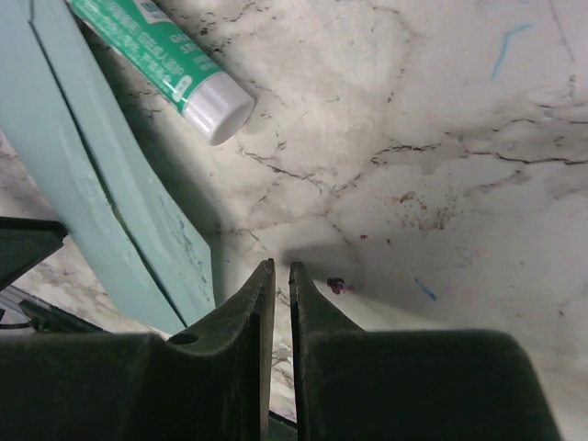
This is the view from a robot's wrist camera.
For this image, determine the depth of pixel <128, 39>.
[1] 0.05m
[2] 0.11m
2
From pixel <128, 39>, how far is pixel <236, 71>?
[1] 0.03m
[2] 0.06m
[3] 0.02m
[4] 0.12m
1
Which object lies further away from the lens, pixel <244, 118> or pixel <547, 262>?
[1] pixel <547, 262>
[2] pixel <244, 118>
2
i need the depth for pixel <97, 124>
[1] 0.27m
[2] 0.10m
[3] 0.06m
[4] 0.17m
4
Pixel <244, 118> to pixel <424, 261>, how far?
[1] 0.08m
[2] 0.11m
1
What's the as-the-crow-flies distance from pixel <547, 262> to pixel <97, 124>?
[1] 0.31m
[2] 0.19m
2
